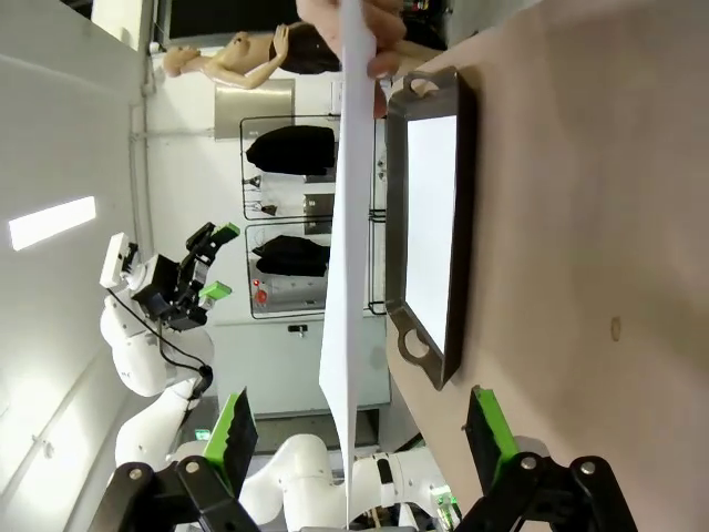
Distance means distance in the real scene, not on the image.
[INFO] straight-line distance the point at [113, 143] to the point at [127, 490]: 3.83 meters
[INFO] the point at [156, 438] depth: 0.67 meters
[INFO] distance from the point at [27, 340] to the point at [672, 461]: 2.60 meters
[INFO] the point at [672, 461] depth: 0.16 meters
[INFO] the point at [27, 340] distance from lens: 1.71 meters
